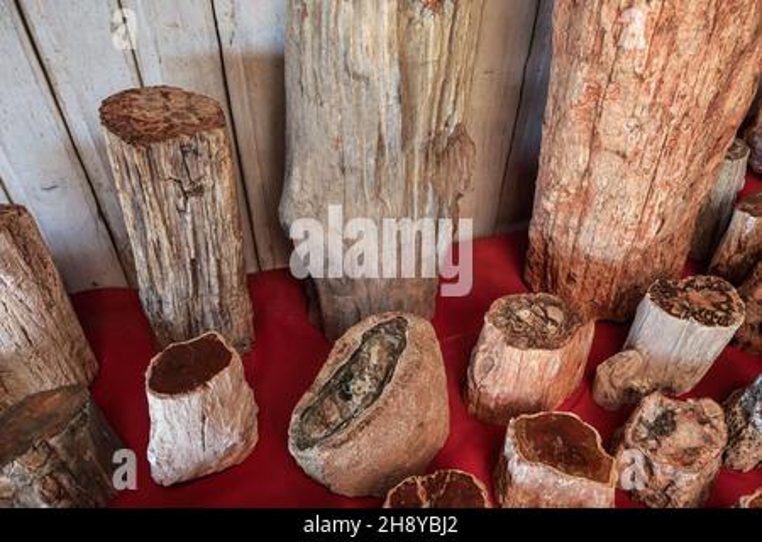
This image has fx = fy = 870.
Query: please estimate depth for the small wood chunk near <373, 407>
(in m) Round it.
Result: 1.1
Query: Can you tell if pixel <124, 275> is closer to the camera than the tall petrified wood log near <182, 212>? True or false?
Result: false
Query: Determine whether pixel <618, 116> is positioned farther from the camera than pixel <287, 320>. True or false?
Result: false
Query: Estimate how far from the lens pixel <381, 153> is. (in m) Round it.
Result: 1.2
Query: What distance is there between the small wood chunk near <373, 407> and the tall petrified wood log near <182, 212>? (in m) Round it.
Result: 0.4
